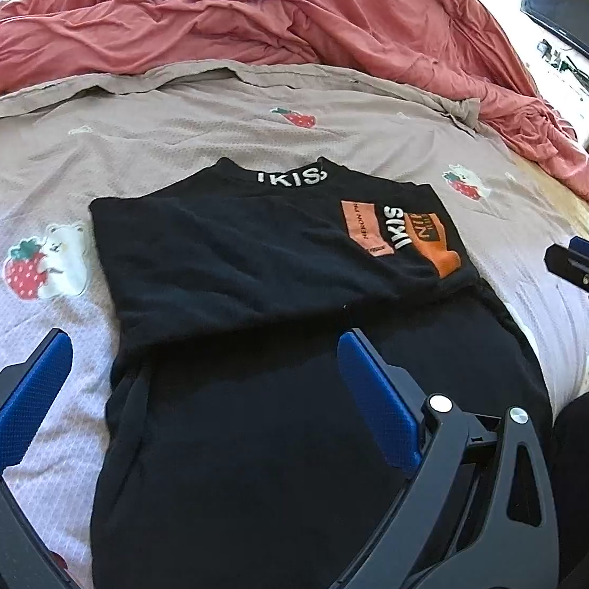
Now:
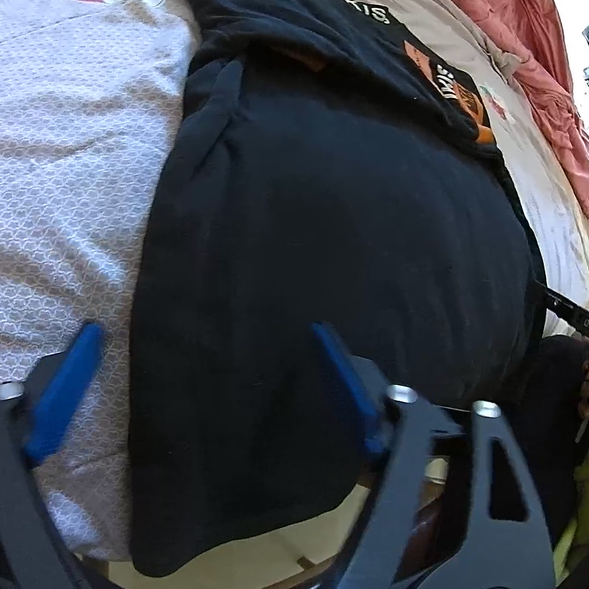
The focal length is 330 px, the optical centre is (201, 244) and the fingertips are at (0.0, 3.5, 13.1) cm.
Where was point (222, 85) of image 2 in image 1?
[130, 407]
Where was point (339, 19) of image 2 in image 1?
[251, 247]
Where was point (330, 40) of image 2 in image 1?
[236, 297]
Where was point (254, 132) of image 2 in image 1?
[163, 450]
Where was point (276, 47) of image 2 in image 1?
[176, 343]
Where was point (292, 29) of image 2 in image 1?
[190, 312]
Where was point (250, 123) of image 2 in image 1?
[159, 441]
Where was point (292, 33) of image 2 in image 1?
[190, 321]
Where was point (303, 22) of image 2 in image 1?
[207, 282]
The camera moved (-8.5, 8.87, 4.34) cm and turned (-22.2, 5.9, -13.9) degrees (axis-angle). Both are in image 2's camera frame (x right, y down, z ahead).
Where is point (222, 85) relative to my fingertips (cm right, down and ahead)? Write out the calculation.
Match in image 1: (130, 407)
Lens distortion: too large to triangulate
Depth by eye ~ 14.6 cm
Right of the camera ~ 1.0 cm
Down from the camera ~ -7.7 cm
From the fingertips = (right, down, depth) - fingertips = (1.0, -7.7, 14.6) - (0.0, 3.5, 13.1) = (1.0, -11.2, 1.5) cm
Between the fingers? no
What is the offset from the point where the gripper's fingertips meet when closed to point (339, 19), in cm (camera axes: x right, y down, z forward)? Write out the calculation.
Match in image 1: (251, 247)
Lens distortion: too large to triangulate
Depth by eye ~ 19.9 cm
Right of the camera ~ 10.9 cm
Down from the camera ~ -17.8 cm
From the fingertips = (right, down, depth) - fingertips = (10.9, -17.8, 19.9) - (0.0, 3.5, 13.1) = (10.9, -21.3, 6.8) cm
Between the fingers? no
